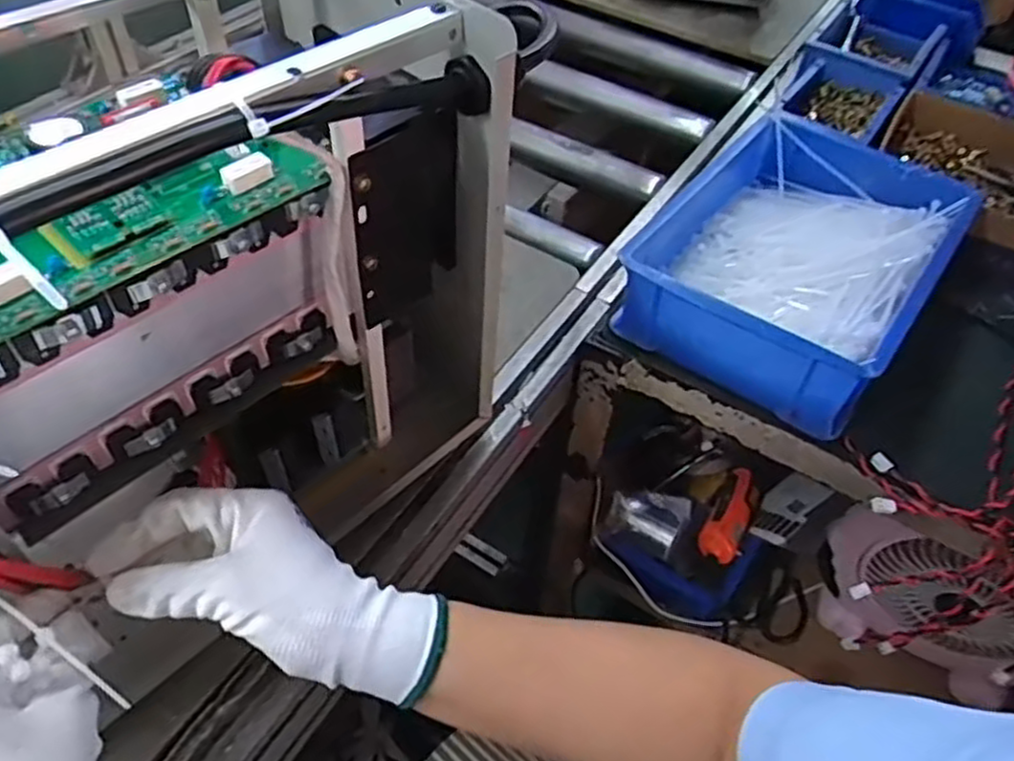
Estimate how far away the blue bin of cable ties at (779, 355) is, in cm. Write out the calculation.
Endpoints: (647, 224), (896, 354)
True size ≈ 24.3 cm
Apparent size = √((896 - 647)² + (354 - 224)²) = 281 px
Focal length ≈ 750 px
Distance from the camera = focal length · true size / apparent size = 750 · 24.3 / 281 = 64.9 cm
